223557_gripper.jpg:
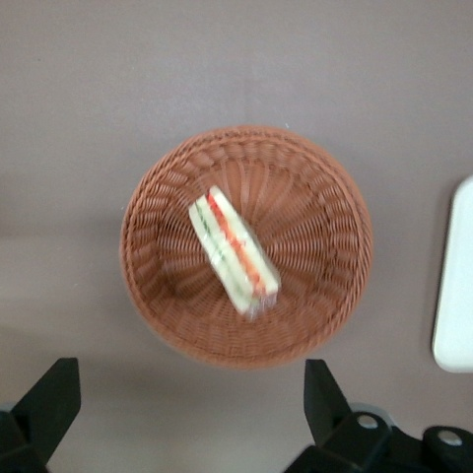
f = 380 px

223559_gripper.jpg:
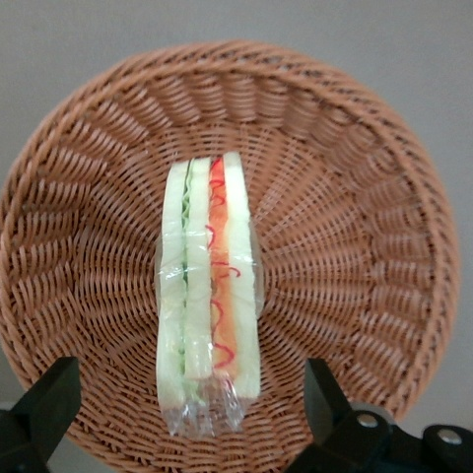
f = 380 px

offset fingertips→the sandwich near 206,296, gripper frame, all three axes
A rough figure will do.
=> 0.00m right, 0.02m up, 0.03m forward.
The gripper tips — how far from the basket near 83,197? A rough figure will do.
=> 0.16m.
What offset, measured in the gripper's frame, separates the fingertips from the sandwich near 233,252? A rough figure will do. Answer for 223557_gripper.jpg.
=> 0.02m right, 0.00m up, 0.24m forward.
